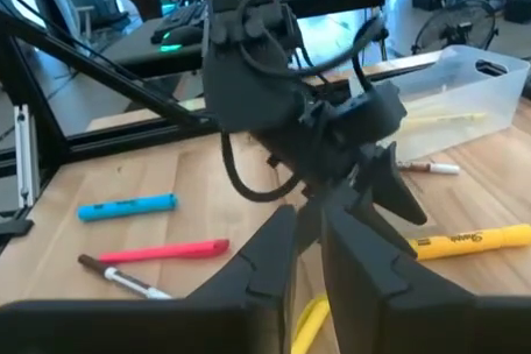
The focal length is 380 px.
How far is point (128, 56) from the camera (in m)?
0.896
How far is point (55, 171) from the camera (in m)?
0.582
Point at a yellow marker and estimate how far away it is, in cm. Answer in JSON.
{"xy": [517, 235], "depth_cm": 31.8}
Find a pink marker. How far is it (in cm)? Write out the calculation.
Pixel: (197, 249)
Opposite edges: (102, 261), (229, 246)
Size in pixels = √((229 − 102)² + (261 − 246)²) = 128 px
True size ≈ 13.3 cm
Distance from the camera = focal length × true size / size in pixels = 380 × 13.3 / 128 = 39.5 cm
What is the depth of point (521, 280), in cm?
29.7
